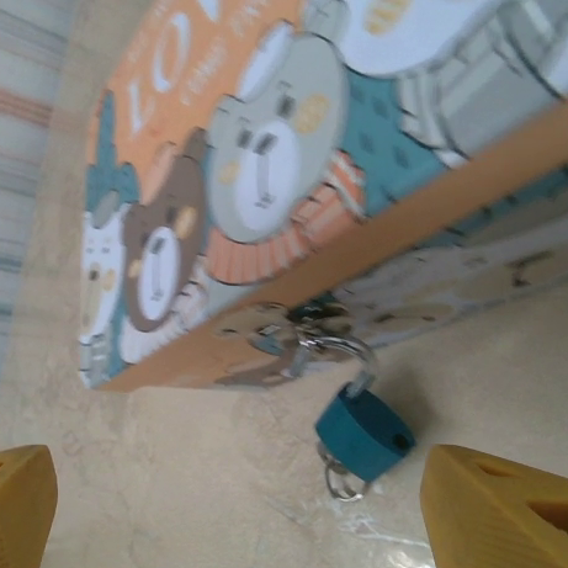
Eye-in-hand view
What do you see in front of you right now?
I see an orange box with cartoon animals on it, fastened with a blue padlock and resting on a beige surface, with yellow gripper fingers at the lower edges.
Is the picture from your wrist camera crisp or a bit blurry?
A bit blurry
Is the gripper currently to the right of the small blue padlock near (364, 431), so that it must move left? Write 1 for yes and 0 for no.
0
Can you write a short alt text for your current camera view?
A blue padlock hangs from the latch of a box decorated with cartoon bears.
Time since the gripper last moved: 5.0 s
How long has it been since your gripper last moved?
5.0 s
